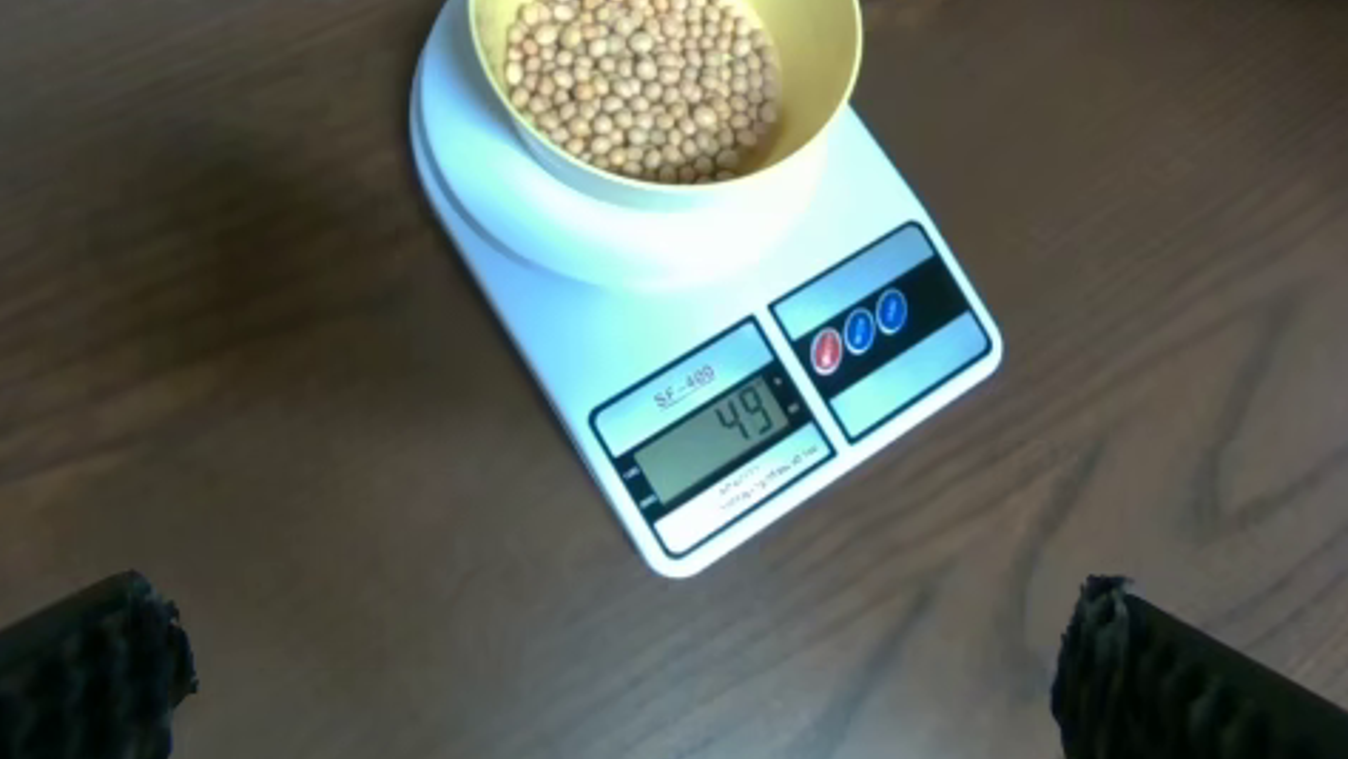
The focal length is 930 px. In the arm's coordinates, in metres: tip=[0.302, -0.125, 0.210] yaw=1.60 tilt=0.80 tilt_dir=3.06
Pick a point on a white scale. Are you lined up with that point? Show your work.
White scale: at (740, 368)
Spot straight below the gripper: (547, 638)
Error right in the picture: about 0.061 m
Error up in the picture: about 0.086 m
Picture right, in the arm's axes = (cos(yaw), sin(yaw)) = (cos(1.60), sin(1.60)) = (-0.029, 1.000)
Picture up, in the arm's axes = (-sin(yaw), cos(yaw)) = (-1.000, -0.029)
Move = error right * picture right + error up * picture up = 0.061 * (-0.029, 1.000) + 0.086 * (-1.000, -0.029) = (-0.088, 0.059) m
Target = tip + move = (0.302, -0.125) + (-0.088, 0.059) = (0.214, -0.066) m
Distance to move = sqrt((-0.088)^2 + 0.059^2) = 0.106 m
Lined up (within 0.02 m)? 0.106 >= 0.02, so no
